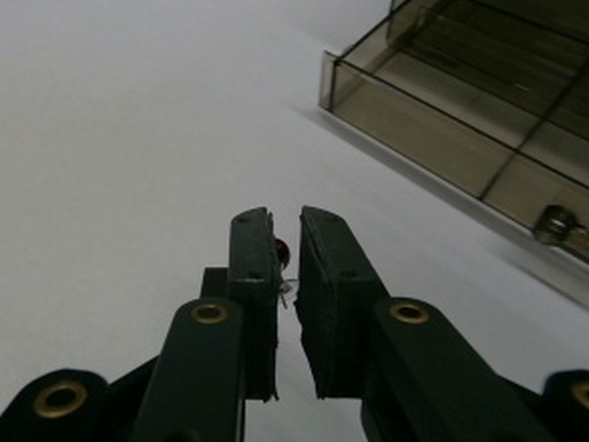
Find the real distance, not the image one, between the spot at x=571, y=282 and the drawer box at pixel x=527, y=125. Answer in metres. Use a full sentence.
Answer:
From the spot at x=571, y=282 to the drawer box at pixel x=527, y=125 it is 0.071 metres.
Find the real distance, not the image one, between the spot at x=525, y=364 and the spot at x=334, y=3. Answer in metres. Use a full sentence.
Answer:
From the spot at x=525, y=364 to the spot at x=334, y=3 it is 0.200 metres.
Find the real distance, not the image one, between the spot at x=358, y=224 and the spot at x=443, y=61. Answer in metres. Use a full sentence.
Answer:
From the spot at x=358, y=224 to the spot at x=443, y=61 it is 0.099 metres.
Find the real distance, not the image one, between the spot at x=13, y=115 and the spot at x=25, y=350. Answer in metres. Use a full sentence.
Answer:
From the spot at x=13, y=115 to the spot at x=25, y=350 it is 0.122 metres.
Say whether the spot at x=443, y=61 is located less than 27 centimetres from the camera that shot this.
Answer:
Yes
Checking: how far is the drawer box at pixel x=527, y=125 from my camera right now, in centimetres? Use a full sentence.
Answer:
The camera is separated from the drawer box at pixel x=527, y=125 by 19.7 centimetres.
